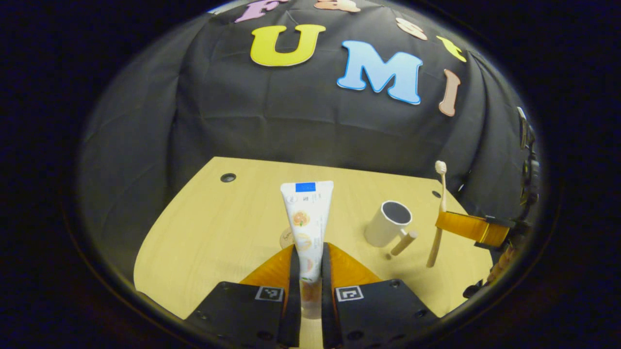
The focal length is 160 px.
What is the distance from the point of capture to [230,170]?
0.570 meters

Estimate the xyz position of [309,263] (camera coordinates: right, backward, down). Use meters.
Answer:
(-0.001, -0.107, 0.076)

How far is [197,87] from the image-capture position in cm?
50.2

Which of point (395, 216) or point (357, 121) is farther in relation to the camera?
point (357, 121)

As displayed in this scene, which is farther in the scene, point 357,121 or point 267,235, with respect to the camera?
point 357,121

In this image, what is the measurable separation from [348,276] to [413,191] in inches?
27.27

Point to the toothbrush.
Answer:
[444,197]

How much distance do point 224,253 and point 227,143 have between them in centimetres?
64.0

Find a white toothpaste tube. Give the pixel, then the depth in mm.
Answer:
[307, 222], 108 mm

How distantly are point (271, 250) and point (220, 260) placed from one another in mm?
121

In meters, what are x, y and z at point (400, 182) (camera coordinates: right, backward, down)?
(0.443, -0.677, 0.016)

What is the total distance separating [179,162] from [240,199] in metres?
0.721

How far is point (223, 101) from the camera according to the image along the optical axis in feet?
1.887

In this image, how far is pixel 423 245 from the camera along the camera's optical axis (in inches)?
13.36

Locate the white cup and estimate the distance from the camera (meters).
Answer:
[388,222], 0.290 meters

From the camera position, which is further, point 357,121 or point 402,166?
point 402,166

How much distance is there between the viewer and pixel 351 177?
653 mm

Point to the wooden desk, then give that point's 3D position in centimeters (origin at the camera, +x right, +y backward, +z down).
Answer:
(213, 228), at (-24.5, -32.0, 14.1)

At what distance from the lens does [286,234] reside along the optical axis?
0.357 m

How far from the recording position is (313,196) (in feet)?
0.357

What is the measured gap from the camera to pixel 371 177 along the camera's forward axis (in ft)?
2.232
